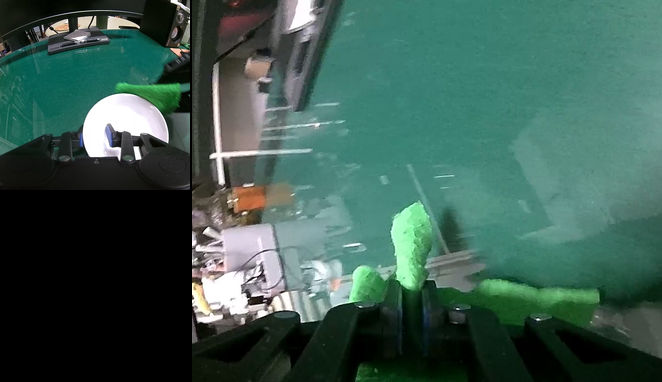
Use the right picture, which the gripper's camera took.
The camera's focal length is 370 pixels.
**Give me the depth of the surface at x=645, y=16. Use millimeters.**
roughly 99 mm

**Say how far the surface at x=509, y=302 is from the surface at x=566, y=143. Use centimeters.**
roughly 6.3 cm

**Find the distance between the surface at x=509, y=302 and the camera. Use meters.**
roughly 0.123 m

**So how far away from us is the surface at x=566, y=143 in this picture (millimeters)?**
roughly 134 mm

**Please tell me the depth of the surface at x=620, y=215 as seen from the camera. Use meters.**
roughly 0.117 m

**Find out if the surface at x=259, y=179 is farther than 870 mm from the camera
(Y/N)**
N

